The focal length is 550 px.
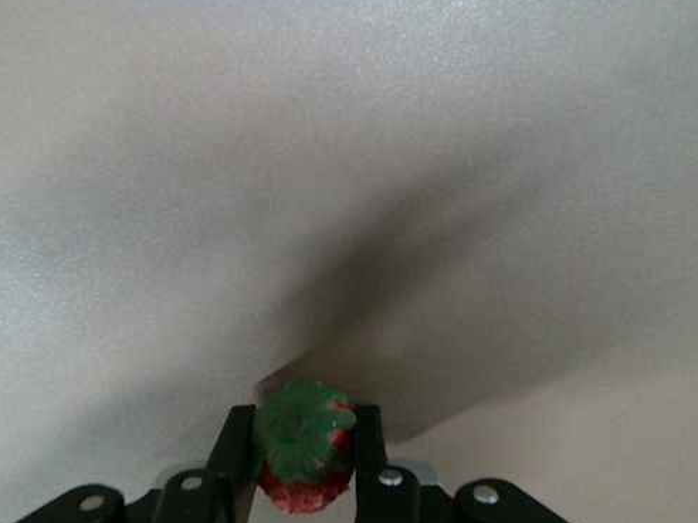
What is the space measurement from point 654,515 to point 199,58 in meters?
0.18

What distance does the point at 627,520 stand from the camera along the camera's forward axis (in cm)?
16.6

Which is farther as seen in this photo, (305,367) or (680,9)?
(305,367)

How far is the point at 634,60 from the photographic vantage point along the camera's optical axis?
0.12 m

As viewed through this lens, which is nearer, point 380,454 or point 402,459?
point 380,454

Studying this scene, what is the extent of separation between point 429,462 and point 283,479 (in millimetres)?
50

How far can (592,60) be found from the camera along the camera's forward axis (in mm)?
125

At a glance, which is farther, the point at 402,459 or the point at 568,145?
the point at 402,459

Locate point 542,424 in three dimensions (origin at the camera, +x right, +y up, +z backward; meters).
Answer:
(0.054, -0.046, -0.157)

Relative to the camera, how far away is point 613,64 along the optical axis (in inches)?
4.94

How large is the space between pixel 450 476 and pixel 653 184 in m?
0.10

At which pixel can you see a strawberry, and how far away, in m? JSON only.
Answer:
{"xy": [304, 461], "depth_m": 0.133}

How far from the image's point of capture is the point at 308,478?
133 mm

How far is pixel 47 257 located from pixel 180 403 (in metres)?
0.06

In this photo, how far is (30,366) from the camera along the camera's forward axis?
0.522 ft

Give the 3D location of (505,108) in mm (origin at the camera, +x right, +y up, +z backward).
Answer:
(37, 37, -130)

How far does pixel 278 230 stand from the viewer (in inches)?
5.60

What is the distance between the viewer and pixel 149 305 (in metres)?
0.15
